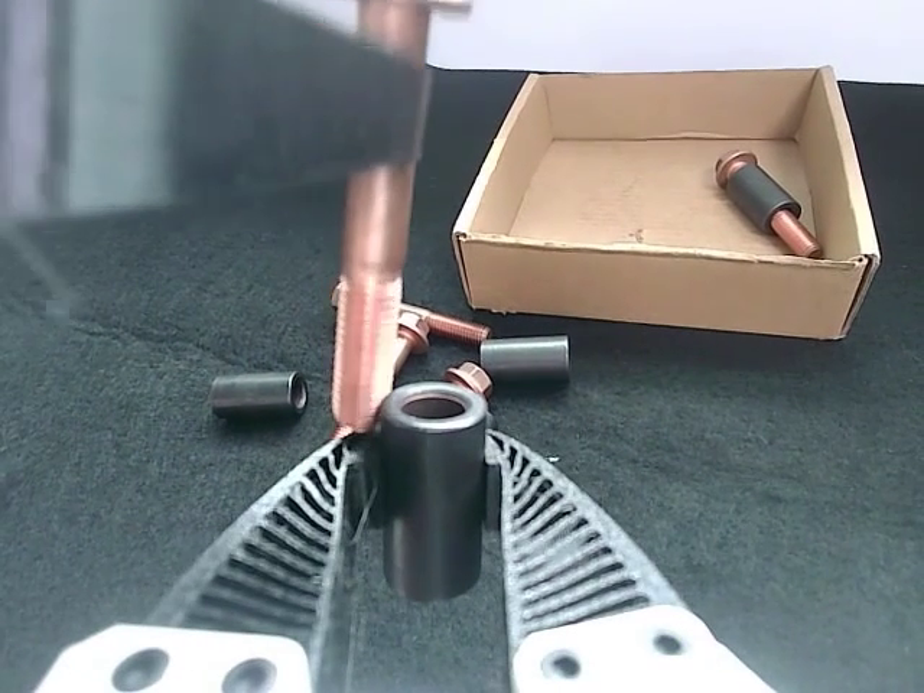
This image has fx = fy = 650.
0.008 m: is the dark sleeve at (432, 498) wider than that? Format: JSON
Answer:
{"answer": true}
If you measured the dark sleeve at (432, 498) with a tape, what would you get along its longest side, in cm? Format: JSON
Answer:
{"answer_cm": 4.2}
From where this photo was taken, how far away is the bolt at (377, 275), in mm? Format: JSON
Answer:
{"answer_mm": 111}
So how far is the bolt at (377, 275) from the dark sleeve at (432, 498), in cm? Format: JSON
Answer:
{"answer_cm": 4.1}
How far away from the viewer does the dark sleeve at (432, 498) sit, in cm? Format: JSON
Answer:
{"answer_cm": 11.7}
